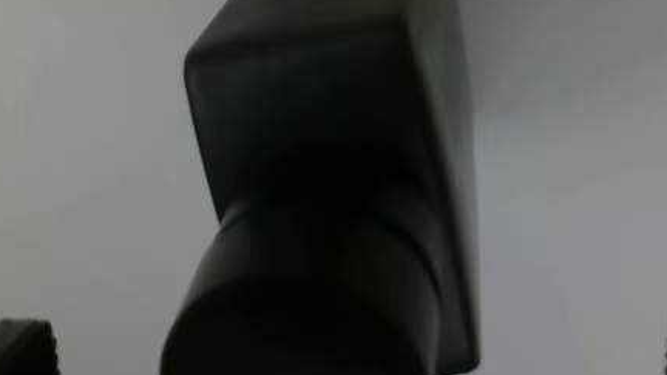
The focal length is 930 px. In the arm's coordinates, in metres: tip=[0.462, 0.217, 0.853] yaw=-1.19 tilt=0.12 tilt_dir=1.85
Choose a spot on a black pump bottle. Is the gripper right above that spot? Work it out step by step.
Black pump bottle: at (332, 165)
Spot straight below the gripper: (380, 323)
Offset right in the picture: about -0.008 m
Offset up in the picture: about 0.018 m
Picture right, in the arm's axes = (cos(yaw), sin(yaw)) = (cos(-1.19), sin(-1.19)) = (0.372, -0.928)
Picture up, in the arm's axes = (-sin(yaw), cos(yaw)) = (0.928, 0.372)
Move = offset right * picture right + offset up * picture up = -0.008 * (0.372, -0.928) + 0.018 * (0.928, 0.372) = (0.014, 0.014) m
Goal = tip + move = (0.462, 0.217) + (0.014, 0.014) = (0.476, 0.231) m
Length of the move = sqrt(0.014^2 + 0.014^2) = 0.01980 m
Lined up (within 0.02 m)? 0.01980 < 0.02, so yes
